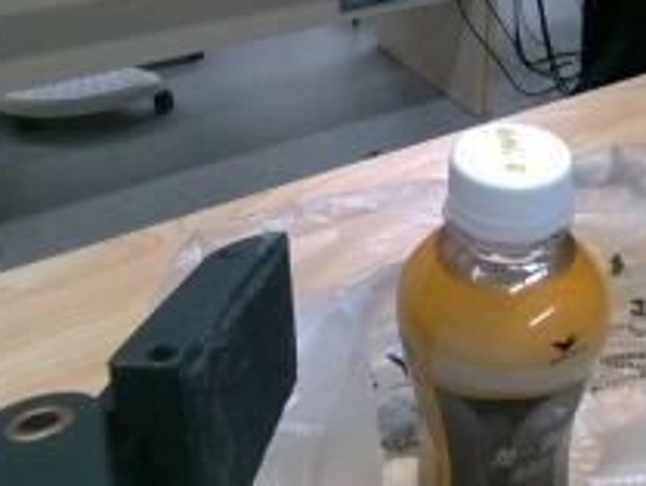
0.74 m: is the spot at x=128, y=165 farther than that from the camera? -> Yes
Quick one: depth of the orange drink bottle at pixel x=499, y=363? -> Around 0.16 m
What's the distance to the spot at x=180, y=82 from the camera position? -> Around 2.03 m
